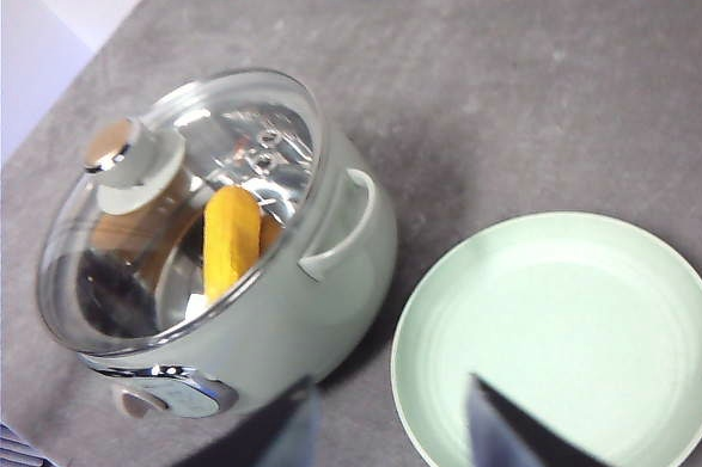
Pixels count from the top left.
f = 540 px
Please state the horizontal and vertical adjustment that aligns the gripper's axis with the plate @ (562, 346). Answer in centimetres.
11.1 centimetres to the right, 9.3 centimetres down
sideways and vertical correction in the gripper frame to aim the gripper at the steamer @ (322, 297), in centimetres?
4.5 centimetres to the left, 6.2 centimetres down
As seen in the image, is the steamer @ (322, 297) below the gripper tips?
no
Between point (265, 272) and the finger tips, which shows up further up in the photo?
point (265, 272)
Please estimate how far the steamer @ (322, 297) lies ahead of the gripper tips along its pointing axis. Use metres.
0.205 metres
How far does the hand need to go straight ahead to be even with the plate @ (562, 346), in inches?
7.8 inches
